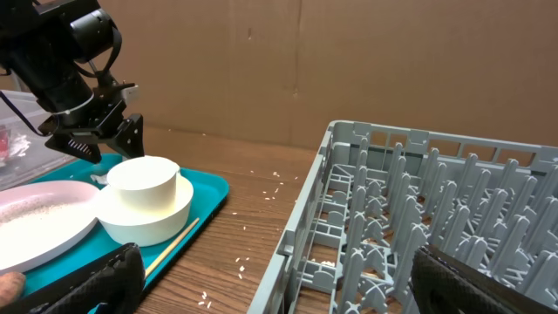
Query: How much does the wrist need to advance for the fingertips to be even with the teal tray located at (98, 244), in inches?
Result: 7.7in.
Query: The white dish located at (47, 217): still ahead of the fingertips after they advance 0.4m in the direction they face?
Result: No
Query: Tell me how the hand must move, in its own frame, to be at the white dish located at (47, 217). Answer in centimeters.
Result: Go 31.0cm to the left, 16.1cm down and 23.5cm forward.
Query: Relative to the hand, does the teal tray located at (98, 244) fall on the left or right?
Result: I'm going with left.
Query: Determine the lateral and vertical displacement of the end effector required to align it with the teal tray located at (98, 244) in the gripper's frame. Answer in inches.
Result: The alignment correction needed for the teal tray located at (98, 244) in the gripper frame is 8.7in to the left and 6.7in down.
